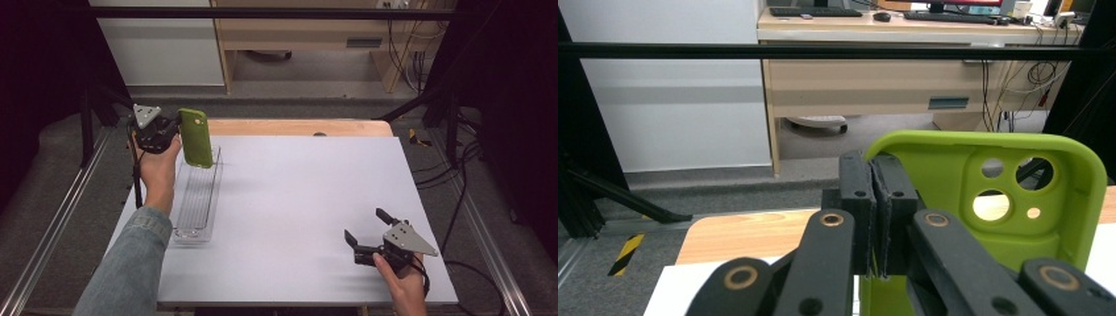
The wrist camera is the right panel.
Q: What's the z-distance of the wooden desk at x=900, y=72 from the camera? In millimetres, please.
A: Approximately 1355 mm
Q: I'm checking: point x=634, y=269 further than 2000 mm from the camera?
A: No
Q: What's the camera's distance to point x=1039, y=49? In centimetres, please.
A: Approximately 103.7 cm
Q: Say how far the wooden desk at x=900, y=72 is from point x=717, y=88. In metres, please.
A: Approximately 0.834 m
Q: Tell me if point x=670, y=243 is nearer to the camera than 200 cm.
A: Yes
